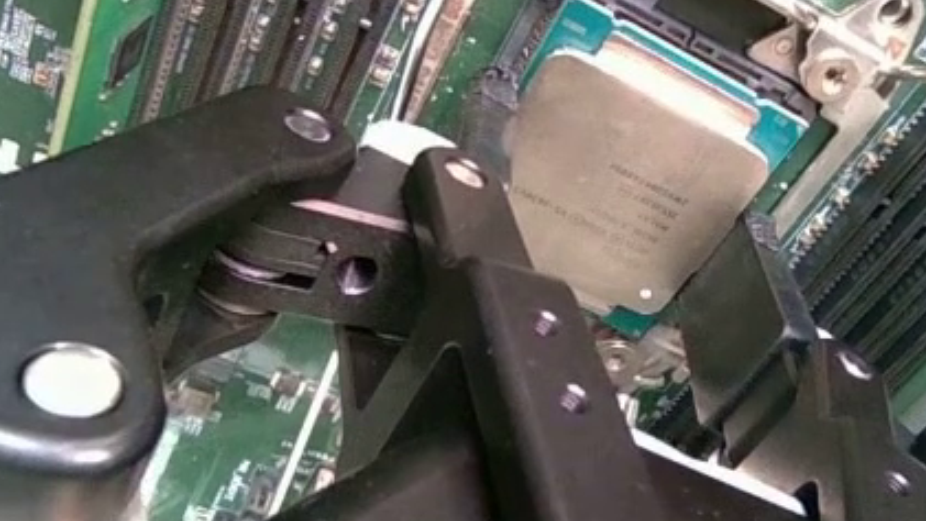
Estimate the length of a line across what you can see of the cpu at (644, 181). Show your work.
Actual size ≈ 4.3 cm
Edge pixels: (514, 108), (727, 228)
Size in pixels = sqrt((727 - 514)^2 + (228 - 108)^2) = 244 px
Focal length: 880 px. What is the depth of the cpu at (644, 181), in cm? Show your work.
Depth = focal length * actual size / size in pixels = 880 * 4.3 / 244 = 15.5 cm
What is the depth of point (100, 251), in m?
0.072
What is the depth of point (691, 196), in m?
0.149
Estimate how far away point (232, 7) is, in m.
0.137
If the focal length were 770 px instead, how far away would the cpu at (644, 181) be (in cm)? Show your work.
Depth = focal length * actual size / size in pixels = 770 * 4.3 / 244 = 13.6 cm
